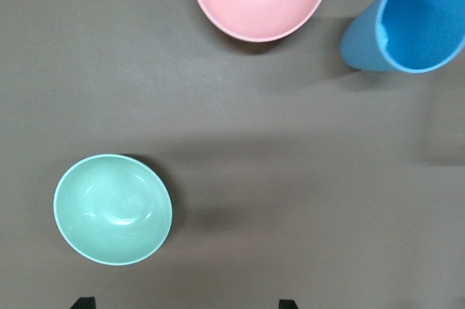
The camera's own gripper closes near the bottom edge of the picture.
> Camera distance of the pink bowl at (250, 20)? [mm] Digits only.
338
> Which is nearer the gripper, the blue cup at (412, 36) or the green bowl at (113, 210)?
green bowl
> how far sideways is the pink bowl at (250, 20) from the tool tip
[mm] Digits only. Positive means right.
57
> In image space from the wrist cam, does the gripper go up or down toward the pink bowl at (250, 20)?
up
